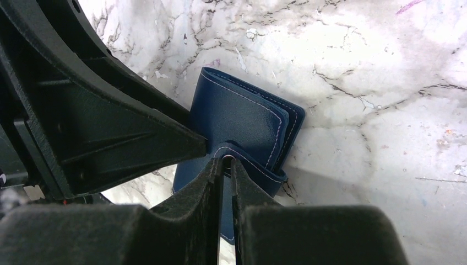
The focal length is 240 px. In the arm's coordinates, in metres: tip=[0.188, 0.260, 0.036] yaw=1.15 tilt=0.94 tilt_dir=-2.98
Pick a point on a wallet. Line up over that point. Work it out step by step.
Wallet: pixel (248, 122)
Going straight down, the gripper lands at: (248, 156)
Offset right in the picture ≈ 0.013 m
Offset up in the picture ≈ 0.025 m
Picture right, in the arm's axes = (cos(yaw), sin(yaw)) = (cos(1.15), sin(1.15)) = (0.408, 0.913)
Picture up, in the arm's axes = (-sin(yaw), cos(yaw)) = (-0.913, 0.408)
Move = offset right × picture right + offset up × picture up = 0.013 × (0.408, 0.913) + 0.025 × (-0.913, 0.408) = (-0.018, 0.022) m
Target = tip + move = (0.188, 0.260) + (-0.018, 0.022) = (0.170, 0.282) m
Length of the move = √((-0.018)² + 0.022²) = 0.028 m
Lined up before moving (within 0.02 m)? 0.028 ≥ 0.02, so no
